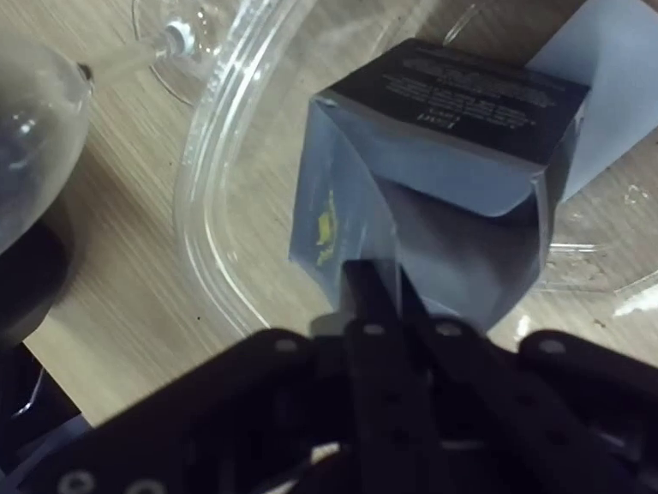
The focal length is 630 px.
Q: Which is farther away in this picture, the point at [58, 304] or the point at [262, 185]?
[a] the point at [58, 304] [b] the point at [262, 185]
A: [a]
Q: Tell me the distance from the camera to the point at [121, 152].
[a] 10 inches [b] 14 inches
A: [b]
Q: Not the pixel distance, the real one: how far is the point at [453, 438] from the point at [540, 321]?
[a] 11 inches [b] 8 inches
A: [b]
